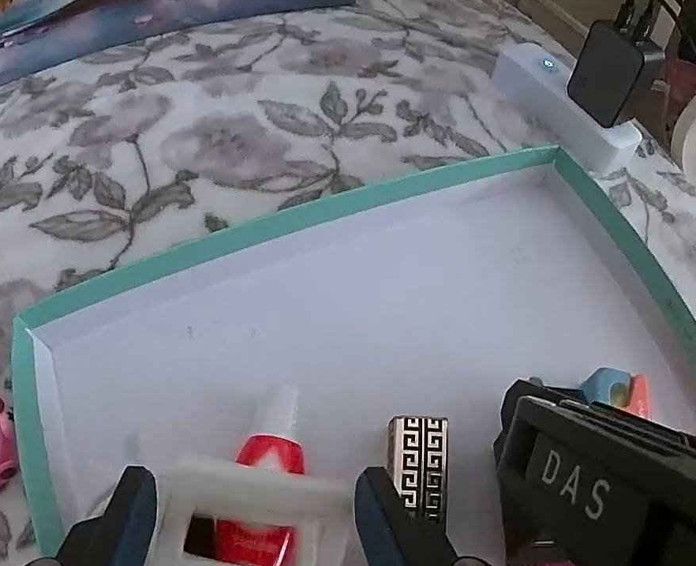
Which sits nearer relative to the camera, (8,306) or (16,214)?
(8,306)

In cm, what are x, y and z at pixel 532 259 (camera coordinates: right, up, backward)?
(9.5, 1.4, -23.6)

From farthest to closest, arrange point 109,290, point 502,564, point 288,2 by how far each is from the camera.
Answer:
point 288,2
point 109,290
point 502,564

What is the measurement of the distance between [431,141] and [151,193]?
0.535ft

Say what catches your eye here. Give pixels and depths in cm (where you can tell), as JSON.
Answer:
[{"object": "teal-rimmed white tray", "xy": [641, 255], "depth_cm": 22.0}, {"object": "gold patterned block", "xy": [418, 472], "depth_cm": 15.7}, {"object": "red-and-white glue tube", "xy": [275, 460]}]

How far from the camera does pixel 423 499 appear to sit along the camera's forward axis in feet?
0.497

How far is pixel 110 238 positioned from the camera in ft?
0.730

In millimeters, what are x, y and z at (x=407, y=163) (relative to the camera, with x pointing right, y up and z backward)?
(35, 68, -269)

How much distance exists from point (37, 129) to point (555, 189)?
0.332 m

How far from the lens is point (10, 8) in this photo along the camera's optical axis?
0.892 feet

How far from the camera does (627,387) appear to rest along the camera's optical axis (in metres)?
0.179

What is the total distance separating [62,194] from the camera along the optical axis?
0.239m

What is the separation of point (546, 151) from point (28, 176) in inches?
11.87

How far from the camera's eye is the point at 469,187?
24.1cm

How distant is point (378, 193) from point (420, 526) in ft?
0.512

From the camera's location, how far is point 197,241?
0.615 feet

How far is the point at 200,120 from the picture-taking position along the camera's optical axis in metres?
0.278

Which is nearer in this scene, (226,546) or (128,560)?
(128,560)
